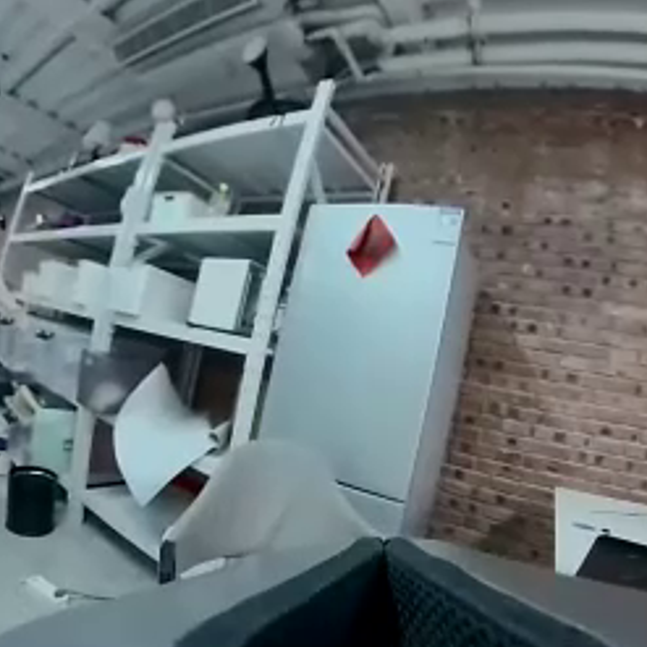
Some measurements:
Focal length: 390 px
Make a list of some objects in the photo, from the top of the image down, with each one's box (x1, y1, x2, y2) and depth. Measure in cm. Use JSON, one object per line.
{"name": "white metal shelf", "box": [168, 110, 377, 202], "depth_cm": 165.6}
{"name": "white metal shelf", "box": [24, 149, 147, 196], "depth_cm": 193.1}
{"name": "white storage box", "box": [149, 191, 210, 225], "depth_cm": 158.2}
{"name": "white fridge", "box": [257, 204, 477, 537], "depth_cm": 112.8}
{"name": "white metal shelf", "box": [136, 215, 283, 259], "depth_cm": 141.8}
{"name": "white storage box", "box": [189, 259, 254, 333], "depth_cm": 136.6}
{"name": "white storage box", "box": [73, 259, 107, 312], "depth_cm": 165.1}
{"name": "white storage box", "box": [39, 259, 79, 306], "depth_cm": 185.1}
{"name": "white storage box", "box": [110, 265, 194, 322], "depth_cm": 148.3}
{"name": "black bucket", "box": [5, 466, 65, 537], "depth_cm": 138.1}
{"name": "white metal shelf", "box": [81, 485, 191, 558], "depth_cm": 146.2}

